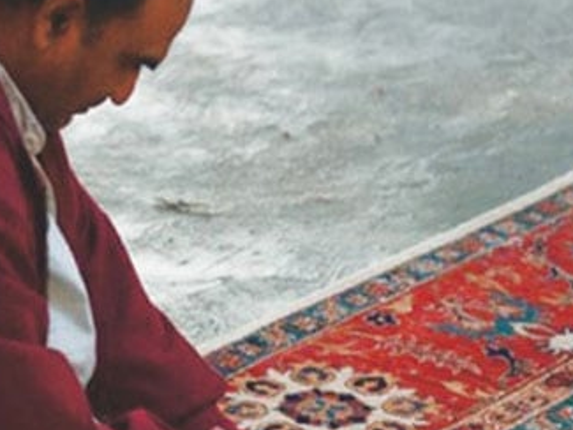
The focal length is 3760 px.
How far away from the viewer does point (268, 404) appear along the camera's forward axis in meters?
5.42

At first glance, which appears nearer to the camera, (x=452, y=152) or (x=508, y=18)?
(x=452, y=152)

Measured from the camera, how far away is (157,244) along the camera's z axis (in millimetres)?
6500

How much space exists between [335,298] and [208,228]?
26.0 inches

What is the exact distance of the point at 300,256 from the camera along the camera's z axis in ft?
21.0

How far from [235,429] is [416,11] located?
4.09 m

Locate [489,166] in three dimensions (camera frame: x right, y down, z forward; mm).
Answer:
(383, -92, 7104)

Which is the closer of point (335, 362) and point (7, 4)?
point (7, 4)

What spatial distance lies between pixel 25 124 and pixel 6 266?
0.59 feet

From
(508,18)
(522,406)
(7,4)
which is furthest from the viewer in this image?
(508,18)

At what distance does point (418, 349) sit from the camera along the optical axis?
5.73 m

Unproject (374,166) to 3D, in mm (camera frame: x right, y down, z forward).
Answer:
(167, -92, 7135)

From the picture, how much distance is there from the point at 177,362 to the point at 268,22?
410cm

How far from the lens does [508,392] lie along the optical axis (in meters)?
5.50

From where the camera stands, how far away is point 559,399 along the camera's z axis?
17.9 ft

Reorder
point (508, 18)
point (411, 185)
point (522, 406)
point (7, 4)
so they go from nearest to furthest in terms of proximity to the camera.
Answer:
point (7, 4) → point (522, 406) → point (411, 185) → point (508, 18)

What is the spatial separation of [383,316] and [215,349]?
33 centimetres

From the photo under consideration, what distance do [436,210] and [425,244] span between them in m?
0.35

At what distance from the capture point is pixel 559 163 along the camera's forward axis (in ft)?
23.3

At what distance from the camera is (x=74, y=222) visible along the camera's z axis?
4225 millimetres

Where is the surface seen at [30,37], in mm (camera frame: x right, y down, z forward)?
(-247, -172, 3647)

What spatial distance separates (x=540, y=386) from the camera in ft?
18.1
